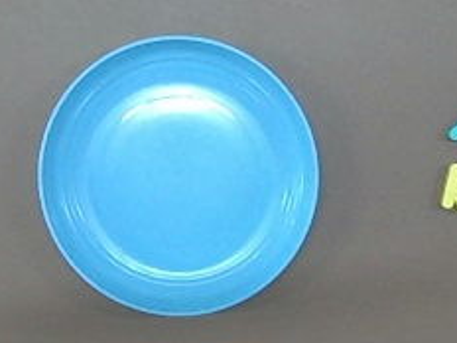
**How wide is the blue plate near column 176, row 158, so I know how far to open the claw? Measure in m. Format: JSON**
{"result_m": 0.197}

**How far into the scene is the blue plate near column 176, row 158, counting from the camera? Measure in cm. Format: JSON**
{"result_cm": 55.5}

